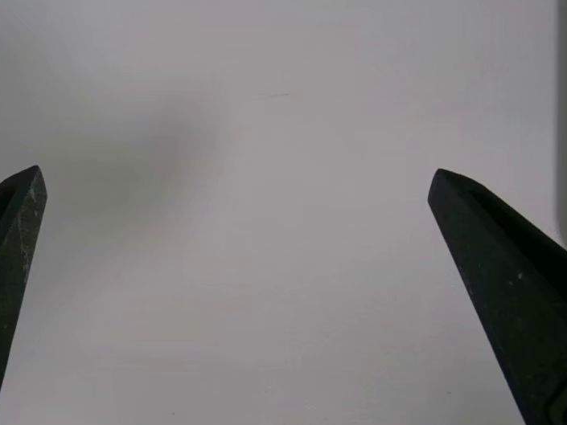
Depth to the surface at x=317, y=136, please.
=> 11.0 inches
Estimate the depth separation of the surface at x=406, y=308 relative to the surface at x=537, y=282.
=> 7.2 inches
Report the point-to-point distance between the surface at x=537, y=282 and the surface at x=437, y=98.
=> 8.1 inches
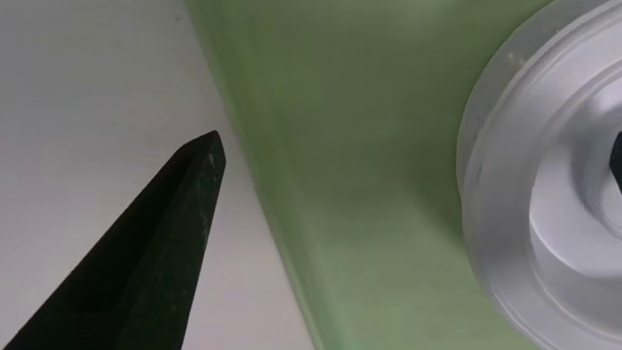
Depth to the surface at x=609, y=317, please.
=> 5.0 inches
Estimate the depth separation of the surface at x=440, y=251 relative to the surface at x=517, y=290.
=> 1.5 inches
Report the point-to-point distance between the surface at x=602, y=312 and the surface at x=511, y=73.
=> 2.6 inches
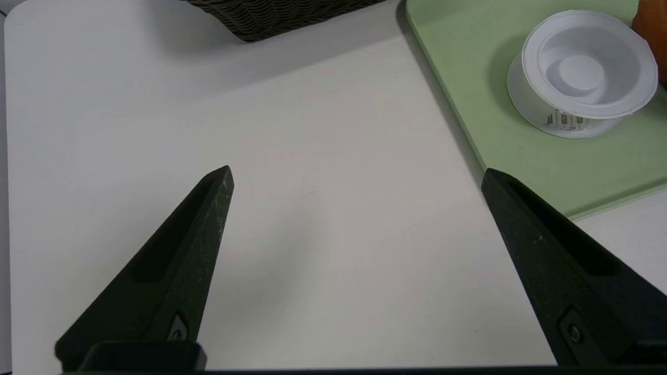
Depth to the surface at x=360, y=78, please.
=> 13.1 inches
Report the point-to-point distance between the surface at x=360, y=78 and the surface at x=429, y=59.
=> 2.7 inches
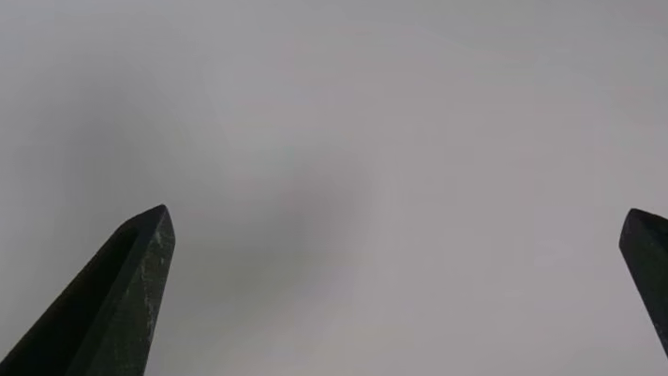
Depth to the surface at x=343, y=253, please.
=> 11.8 inches
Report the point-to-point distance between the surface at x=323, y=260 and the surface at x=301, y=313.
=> 1.1 inches
